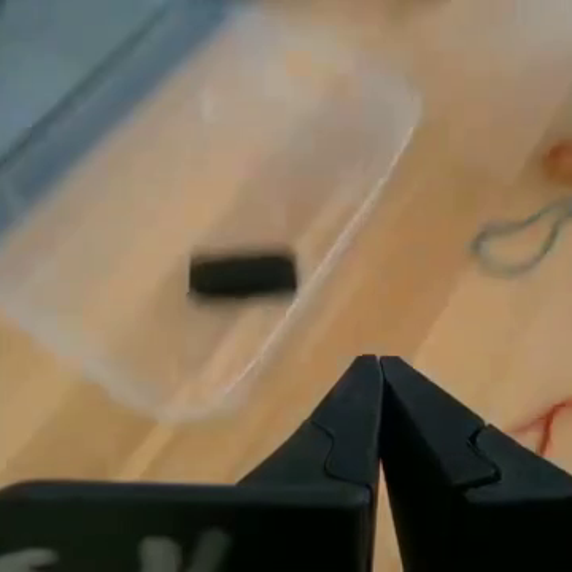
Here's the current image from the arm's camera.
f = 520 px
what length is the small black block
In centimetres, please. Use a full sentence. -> The longest side of the small black block is approximately 6.0 centimetres.
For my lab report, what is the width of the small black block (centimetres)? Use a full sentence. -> The width of the small black block is 2.7 centimetres.
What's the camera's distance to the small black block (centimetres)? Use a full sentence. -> The small black block has a depth from the camera of 28.1 centimetres.
